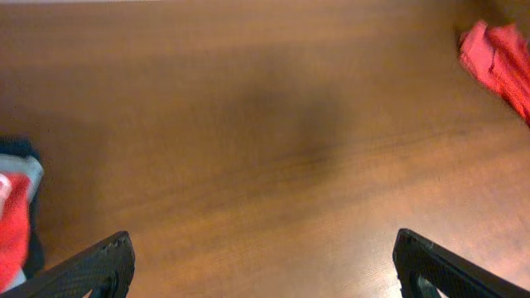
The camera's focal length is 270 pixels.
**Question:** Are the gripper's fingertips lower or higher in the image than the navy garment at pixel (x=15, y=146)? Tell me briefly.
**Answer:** In the image, the gripper's fingertips appear lower than the navy garment at pixel (x=15, y=146).

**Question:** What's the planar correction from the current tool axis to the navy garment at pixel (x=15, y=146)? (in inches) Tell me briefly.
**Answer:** Shift 11.6in left and 2.5in down.

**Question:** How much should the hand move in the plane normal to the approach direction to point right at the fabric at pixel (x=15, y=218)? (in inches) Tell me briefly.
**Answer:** The gripper should go 9.1in left and 3.7in down.

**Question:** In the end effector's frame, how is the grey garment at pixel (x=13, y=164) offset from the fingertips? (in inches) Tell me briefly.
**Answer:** Move the gripper 10.4in left, 2.5in down and 6.7in forward.

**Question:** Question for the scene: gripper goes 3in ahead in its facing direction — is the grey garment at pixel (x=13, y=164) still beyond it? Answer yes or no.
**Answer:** yes

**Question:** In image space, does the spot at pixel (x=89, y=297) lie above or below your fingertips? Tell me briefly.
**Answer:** In the shot, the spot at pixel (x=89, y=297) is below the fingertips.

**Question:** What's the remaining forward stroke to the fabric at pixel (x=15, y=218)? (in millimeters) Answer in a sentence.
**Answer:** The approach depth from the fingertips to the fabric at pixel (x=15, y=218) is about 121mm.

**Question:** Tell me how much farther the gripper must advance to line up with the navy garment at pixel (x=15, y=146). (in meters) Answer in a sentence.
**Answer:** Ignoring sideways offset, the navy garment at pixel (x=15, y=146) is ahead of the fingertips along the approach axis by 0.211m.

